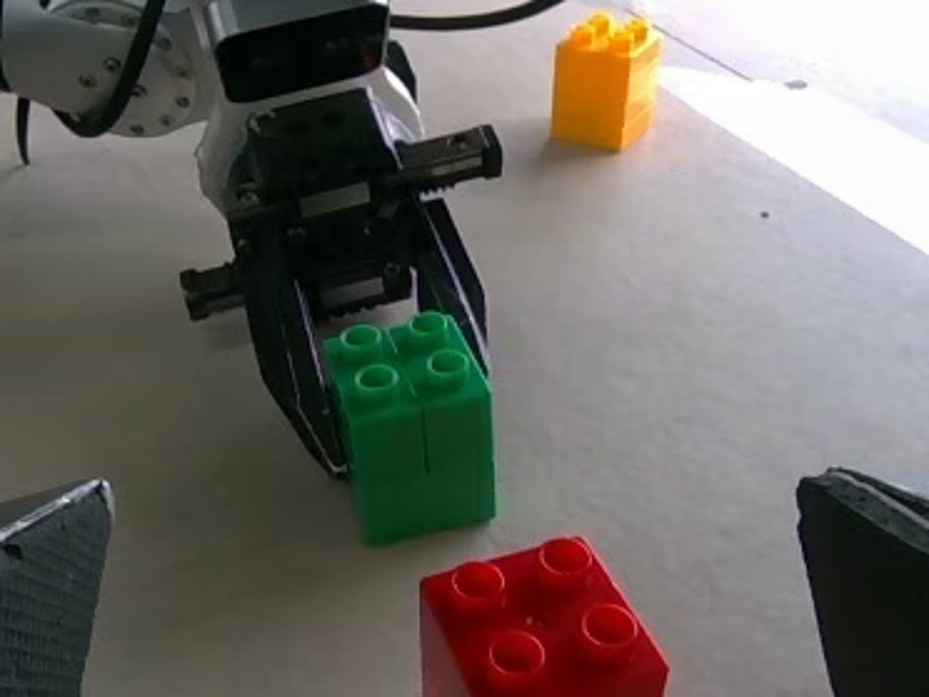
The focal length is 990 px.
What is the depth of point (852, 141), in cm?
37.7
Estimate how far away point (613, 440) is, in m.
0.249
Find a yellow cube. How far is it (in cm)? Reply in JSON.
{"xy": [603, 96], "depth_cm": 37.0}
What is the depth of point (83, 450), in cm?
25.7
